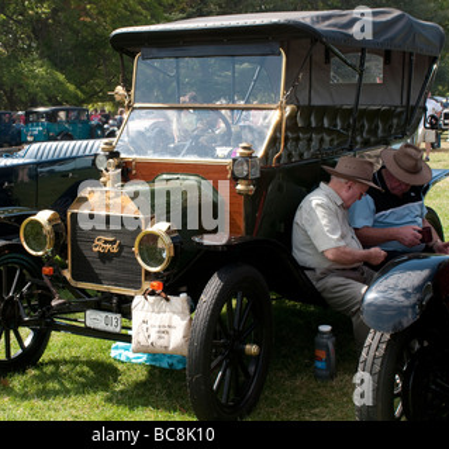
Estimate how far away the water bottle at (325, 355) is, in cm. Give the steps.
Opposite edges: (324, 324), (324, 379)
True size ≈ 34.5 cm
Size in pixels = 379 - 324 = 55 px
Focal length ≈ 610 px
Distance from the camera = focal length * true size / size in pixels = 610 * 34.5 / 55 = 382.6 cm
